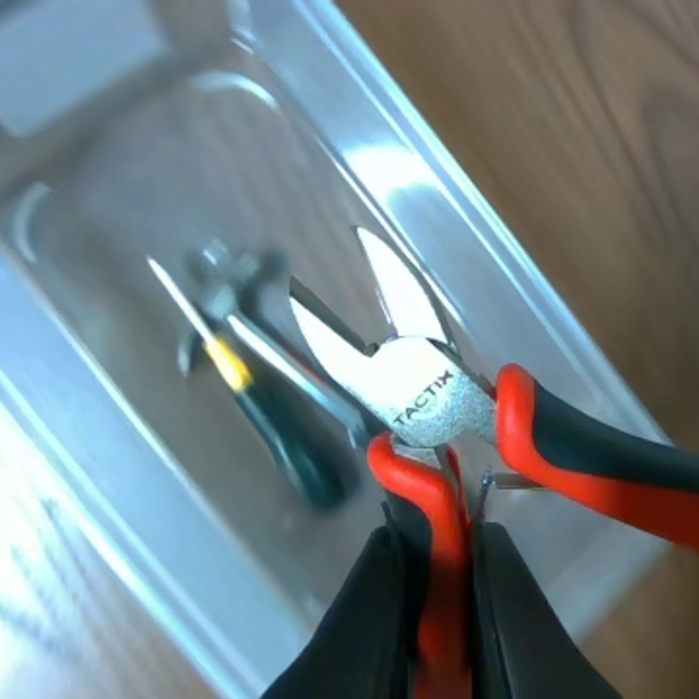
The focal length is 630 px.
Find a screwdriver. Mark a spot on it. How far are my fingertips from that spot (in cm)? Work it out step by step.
Where the fingertips would meet: pixel (429, 578), depth ≈ 9.5 cm
Screwdriver: pixel (305, 449), depth ≈ 32.1 cm
Ahead = object depth − fingertip depth = 32.1 − 9.5 = 22.6 cm
Right of the fingertips ≈ -6.3 cm
Down from the fingertips ≈ 1.8 cm
Total distance = √(ahead² + right² + down²) = √(22.6² + (-6.3)² + 1.8²) = 23.5 cm
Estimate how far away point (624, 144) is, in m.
0.372
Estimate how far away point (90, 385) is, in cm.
30.8
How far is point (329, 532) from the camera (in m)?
0.322
